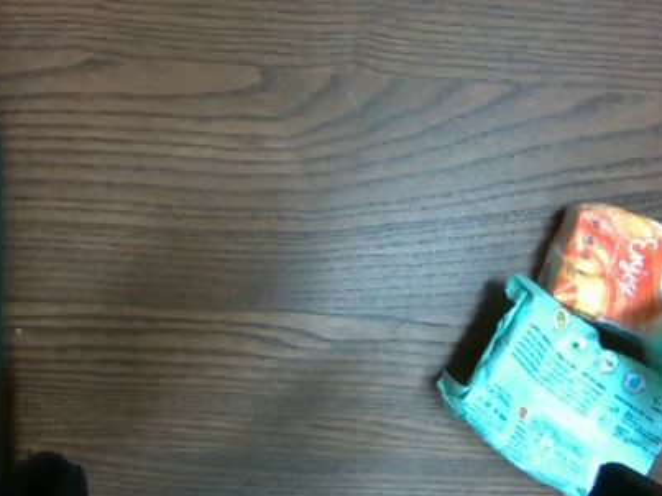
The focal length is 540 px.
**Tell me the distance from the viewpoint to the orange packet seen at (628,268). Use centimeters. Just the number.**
25.0

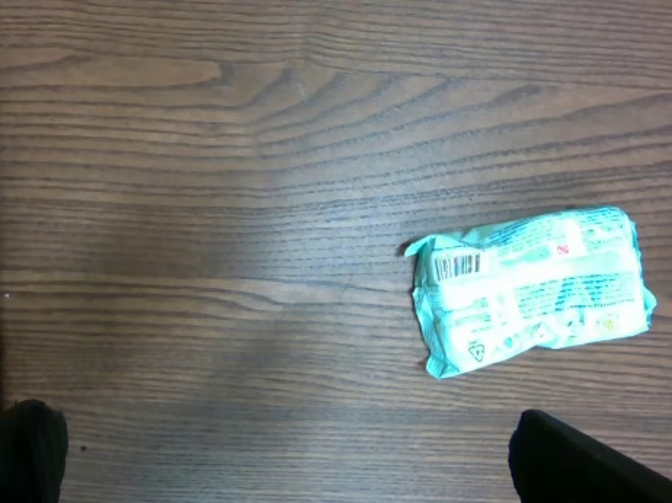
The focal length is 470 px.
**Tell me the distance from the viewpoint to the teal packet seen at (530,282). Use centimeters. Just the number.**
24.9

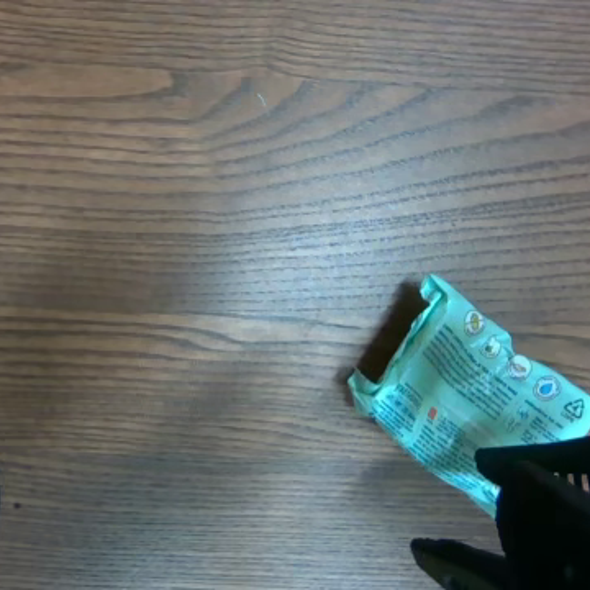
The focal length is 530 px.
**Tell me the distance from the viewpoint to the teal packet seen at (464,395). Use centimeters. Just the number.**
25.0

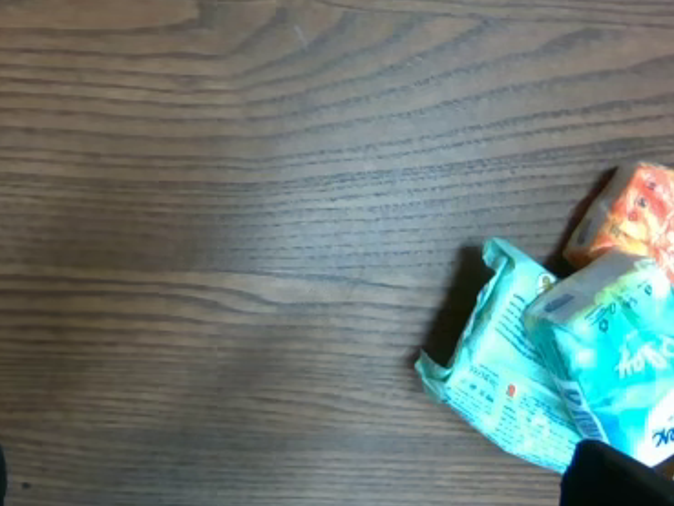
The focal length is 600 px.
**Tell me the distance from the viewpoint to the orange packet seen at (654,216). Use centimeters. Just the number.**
25.1

